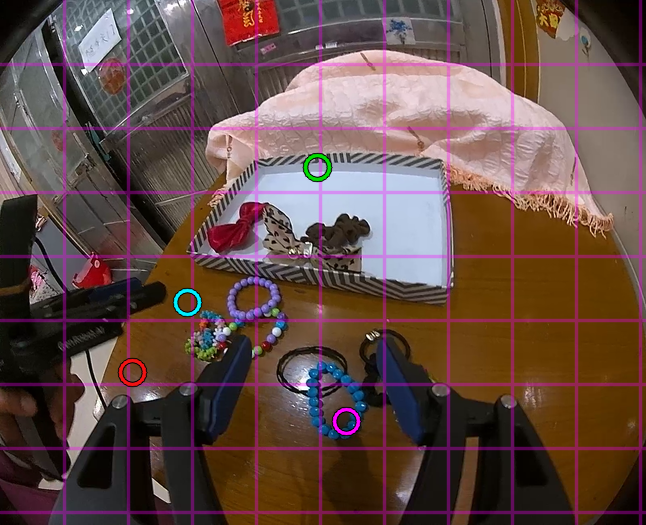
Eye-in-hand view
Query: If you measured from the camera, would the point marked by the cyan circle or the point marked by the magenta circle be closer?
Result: The point marked by the magenta circle.
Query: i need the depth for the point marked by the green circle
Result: Roughly 397 millimeters.
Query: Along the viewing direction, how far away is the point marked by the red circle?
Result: Roughly 265 millimeters.
